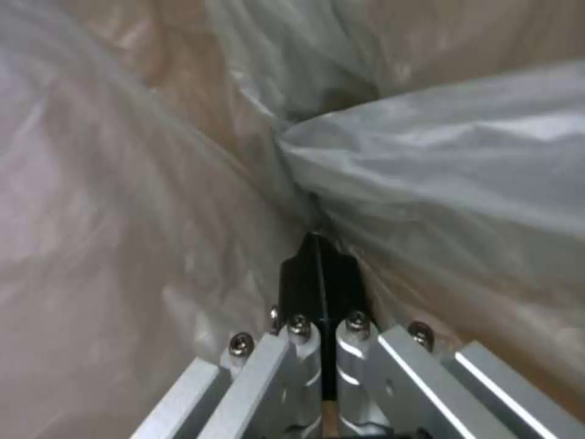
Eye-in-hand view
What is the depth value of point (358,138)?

About 0.115 meters.

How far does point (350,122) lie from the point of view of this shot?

That's 0.116 meters.

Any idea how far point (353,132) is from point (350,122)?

Approximately 0.003 meters.

